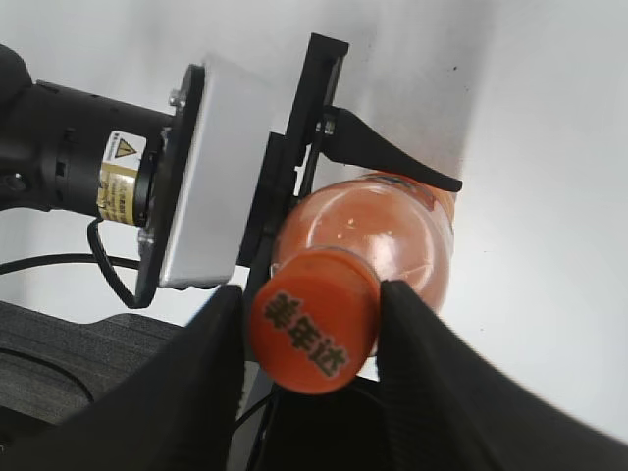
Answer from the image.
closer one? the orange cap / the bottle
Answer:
The orange cap.
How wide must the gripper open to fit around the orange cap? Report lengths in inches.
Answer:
1.2 inches.
